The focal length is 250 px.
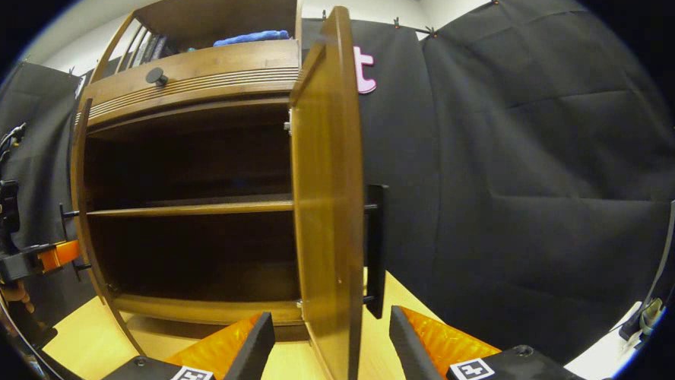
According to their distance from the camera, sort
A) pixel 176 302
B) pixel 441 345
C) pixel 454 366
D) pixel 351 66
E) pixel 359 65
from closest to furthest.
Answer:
pixel 454 366
pixel 441 345
pixel 351 66
pixel 176 302
pixel 359 65

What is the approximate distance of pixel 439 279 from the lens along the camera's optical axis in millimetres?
1033

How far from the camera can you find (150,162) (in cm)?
70.2

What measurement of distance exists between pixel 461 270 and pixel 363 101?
96.5 cm

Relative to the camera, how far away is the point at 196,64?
1.209 feet

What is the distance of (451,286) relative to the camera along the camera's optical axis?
37.63 inches

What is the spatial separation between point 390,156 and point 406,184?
16.2cm

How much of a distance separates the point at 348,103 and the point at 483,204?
0.917m

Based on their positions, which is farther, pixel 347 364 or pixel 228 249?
pixel 228 249

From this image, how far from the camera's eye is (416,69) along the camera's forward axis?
1.070 m

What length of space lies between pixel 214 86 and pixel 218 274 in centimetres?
64.0

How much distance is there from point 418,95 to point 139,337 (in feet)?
5.032

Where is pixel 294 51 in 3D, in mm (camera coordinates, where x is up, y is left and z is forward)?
(323, 81, 414)

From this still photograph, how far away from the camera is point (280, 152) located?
80.6 cm

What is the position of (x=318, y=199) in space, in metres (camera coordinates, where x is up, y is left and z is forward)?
(-0.011, 0.019, 0.250)

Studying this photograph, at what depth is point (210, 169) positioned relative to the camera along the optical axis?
78.1 cm

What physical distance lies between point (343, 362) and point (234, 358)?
15.5cm

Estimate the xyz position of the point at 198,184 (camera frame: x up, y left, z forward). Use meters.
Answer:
(0.033, 0.501, 0.777)

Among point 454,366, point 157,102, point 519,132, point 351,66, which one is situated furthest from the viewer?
point 519,132

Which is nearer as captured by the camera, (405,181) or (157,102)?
(157,102)

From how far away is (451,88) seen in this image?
984mm

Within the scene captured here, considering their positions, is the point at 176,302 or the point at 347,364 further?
the point at 176,302

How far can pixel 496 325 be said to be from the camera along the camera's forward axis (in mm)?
669
